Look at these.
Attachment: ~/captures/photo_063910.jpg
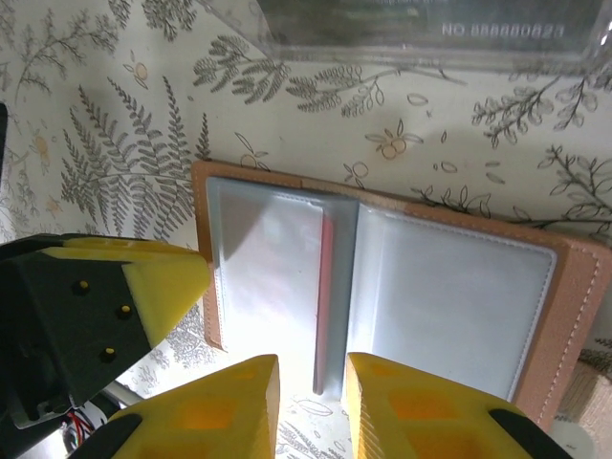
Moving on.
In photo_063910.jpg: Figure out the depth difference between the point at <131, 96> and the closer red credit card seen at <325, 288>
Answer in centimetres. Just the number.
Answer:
4.0
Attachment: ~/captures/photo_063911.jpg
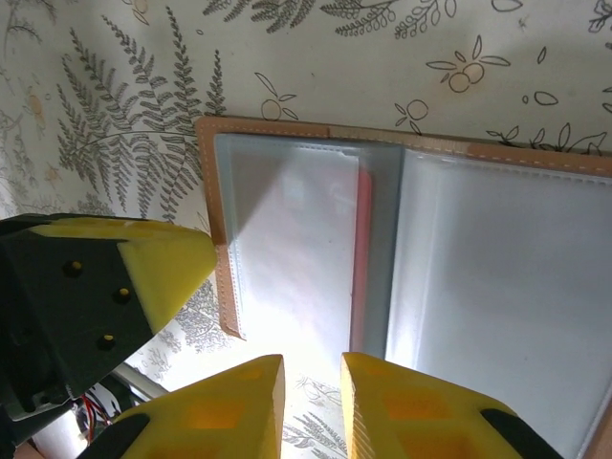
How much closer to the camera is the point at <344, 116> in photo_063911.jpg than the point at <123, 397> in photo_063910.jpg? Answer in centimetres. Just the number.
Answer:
20.0
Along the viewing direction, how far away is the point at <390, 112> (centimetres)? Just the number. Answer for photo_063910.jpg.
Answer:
12.3
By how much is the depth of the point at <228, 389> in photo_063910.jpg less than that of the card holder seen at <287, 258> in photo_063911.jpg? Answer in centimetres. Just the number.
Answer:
6.5
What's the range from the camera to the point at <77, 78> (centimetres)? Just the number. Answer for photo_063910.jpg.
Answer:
20.6
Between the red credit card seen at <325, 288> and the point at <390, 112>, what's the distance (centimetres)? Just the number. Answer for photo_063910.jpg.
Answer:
6.9
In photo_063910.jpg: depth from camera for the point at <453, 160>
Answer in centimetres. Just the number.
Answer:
11.8
